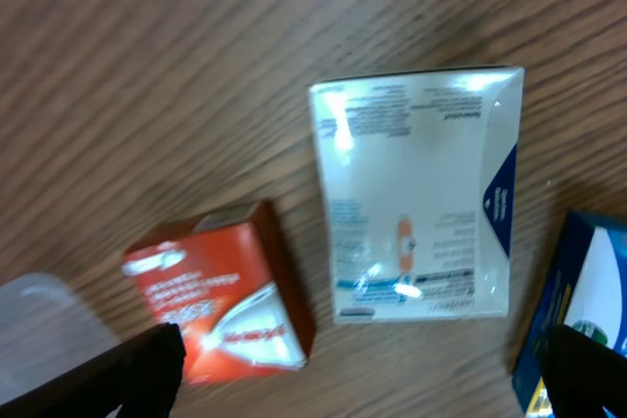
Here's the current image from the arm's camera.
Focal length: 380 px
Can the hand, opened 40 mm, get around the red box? No
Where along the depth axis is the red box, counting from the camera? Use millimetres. Approximately 182 mm.
